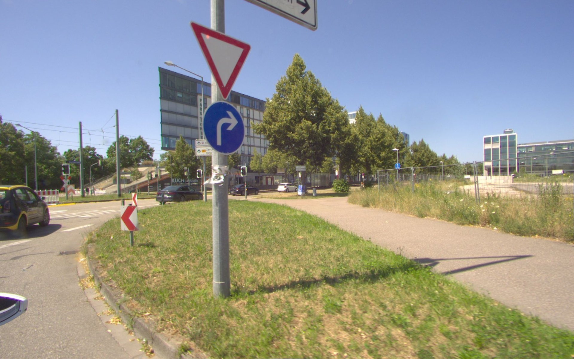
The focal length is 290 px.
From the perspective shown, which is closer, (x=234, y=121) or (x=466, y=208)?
(x=234, y=121)

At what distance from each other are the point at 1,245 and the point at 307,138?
2279 cm

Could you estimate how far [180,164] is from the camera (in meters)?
58.6

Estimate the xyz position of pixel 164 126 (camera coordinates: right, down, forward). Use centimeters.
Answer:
(-3017, -1382, 7194)

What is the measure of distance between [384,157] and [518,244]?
1592 inches

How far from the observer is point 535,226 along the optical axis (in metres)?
7.17

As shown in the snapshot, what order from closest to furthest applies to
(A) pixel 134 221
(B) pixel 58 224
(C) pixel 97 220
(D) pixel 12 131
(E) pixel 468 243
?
(A) pixel 134 221, (E) pixel 468 243, (B) pixel 58 224, (C) pixel 97 220, (D) pixel 12 131

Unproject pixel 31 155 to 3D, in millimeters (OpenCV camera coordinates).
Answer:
(-39645, -4445, 45531)

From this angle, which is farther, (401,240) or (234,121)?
(401,240)

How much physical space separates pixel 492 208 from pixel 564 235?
7.45ft

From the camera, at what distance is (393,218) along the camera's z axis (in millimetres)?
10985

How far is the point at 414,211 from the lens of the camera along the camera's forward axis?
37.2 ft

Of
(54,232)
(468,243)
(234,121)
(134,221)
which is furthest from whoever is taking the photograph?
(54,232)

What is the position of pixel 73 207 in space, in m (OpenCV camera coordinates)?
(-13.99, 1.42, 19.16)

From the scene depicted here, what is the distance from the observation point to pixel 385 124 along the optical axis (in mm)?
56452

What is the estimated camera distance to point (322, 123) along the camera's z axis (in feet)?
93.5

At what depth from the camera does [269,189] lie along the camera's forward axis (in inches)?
1824

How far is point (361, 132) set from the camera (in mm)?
46629

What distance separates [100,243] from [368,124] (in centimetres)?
4580

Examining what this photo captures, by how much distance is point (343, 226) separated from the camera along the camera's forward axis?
998 cm

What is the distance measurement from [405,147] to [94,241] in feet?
186

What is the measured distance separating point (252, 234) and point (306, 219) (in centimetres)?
329

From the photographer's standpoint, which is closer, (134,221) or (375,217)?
(134,221)
